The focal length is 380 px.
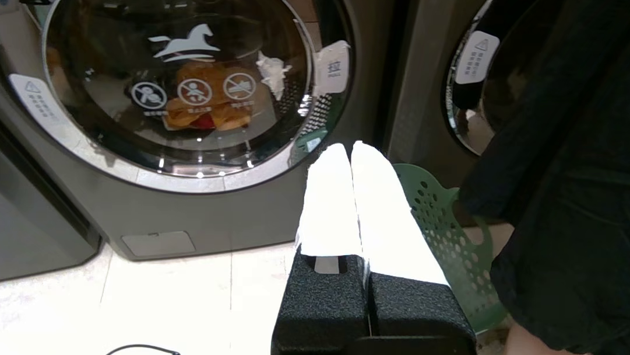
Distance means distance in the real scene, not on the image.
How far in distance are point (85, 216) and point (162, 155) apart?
1.032 feet

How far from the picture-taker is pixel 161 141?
2.368 feet

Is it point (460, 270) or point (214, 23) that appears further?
point (460, 270)

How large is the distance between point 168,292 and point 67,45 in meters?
0.664

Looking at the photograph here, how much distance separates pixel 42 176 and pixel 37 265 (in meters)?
0.297

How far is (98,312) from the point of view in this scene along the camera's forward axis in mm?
977

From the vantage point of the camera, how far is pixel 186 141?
733 millimetres

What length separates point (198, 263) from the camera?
1057mm

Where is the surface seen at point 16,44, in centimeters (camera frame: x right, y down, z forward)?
(-41.3, -18.4, 53.5)

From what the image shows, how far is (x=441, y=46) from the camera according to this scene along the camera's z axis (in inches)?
24.96

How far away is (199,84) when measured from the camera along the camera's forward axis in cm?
64.1

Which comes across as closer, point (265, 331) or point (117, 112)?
point (117, 112)

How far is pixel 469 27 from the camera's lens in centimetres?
60.5

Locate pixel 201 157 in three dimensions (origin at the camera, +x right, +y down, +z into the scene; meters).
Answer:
(-0.226, -0.039, 0.767)

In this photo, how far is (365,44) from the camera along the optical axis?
63.9 cm

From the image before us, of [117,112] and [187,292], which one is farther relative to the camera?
[187,292]

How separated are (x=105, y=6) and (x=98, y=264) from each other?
774 millimetres

